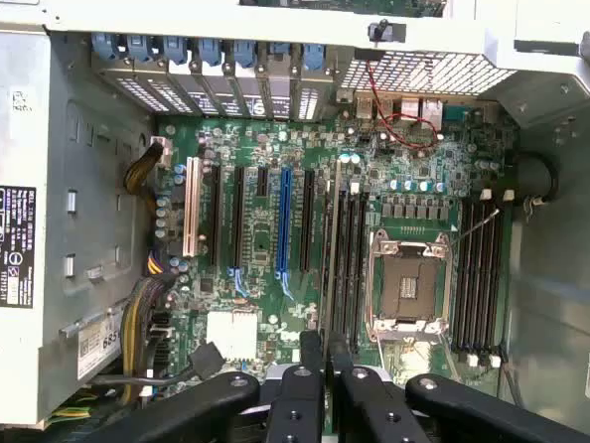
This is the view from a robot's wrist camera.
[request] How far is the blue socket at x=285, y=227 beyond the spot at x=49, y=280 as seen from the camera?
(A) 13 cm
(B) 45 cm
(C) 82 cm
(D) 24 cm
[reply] A
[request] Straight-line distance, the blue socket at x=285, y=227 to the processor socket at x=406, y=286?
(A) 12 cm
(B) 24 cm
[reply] A
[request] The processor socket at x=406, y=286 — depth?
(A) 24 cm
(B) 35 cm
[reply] B
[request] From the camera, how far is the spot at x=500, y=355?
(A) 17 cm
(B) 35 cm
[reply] B
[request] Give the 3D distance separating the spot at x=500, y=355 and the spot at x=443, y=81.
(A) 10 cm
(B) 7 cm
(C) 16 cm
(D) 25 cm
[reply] D
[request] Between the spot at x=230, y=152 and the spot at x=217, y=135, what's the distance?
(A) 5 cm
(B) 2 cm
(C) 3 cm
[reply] B
